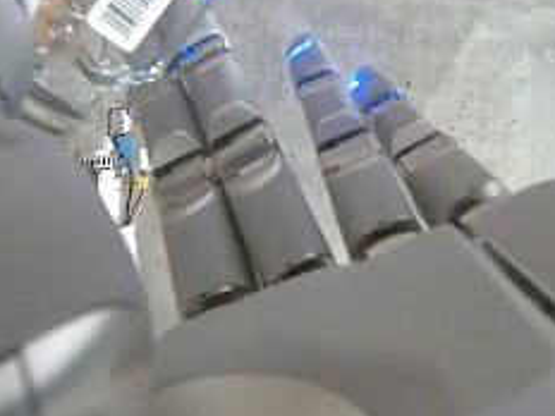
**Question:** Quick sanity check: the spot at (297, 5) more than 0.6 meters out from the camera? Answer yes or no.
**Answer:** yes

**Question:** Depth of the spot at (427, 89) from the viewer? Roughly is fine.
**Answer:** 1.02 meters

**Question:** Report the depth value at the spot at (242, 3). Roughly is fine.
**Answer:** 0.99 meters

**Question:** What is the depth value of the spot at (424, 77)? Roughly is fine.
**Answer:** 1.02 meters

**Question:** Estimate depth: the spot at (505, 29). Roughly is fine.
**Answer:** 1.02 meters

**Question:** What distance separates the spot at (501, 65) from the camera? Roughly is fine.
**Answer:** 1.03 meters

**Question:** How far into the scene is the spot at (553, 175), counting from the camera? Roughly is fine.
**Answer:** 1.05 meters

